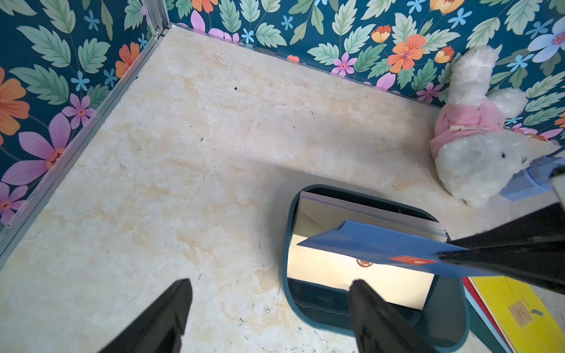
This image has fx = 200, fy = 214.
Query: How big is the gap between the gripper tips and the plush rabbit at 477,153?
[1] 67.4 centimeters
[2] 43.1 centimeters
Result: 2
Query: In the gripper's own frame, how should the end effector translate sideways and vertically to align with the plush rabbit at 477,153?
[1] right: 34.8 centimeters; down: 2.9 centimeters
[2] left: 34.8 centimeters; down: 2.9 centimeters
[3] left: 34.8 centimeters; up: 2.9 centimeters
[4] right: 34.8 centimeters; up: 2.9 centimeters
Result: 1
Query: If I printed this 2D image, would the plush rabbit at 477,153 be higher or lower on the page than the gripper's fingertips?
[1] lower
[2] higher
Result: 2
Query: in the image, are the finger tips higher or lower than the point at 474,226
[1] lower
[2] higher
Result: 1
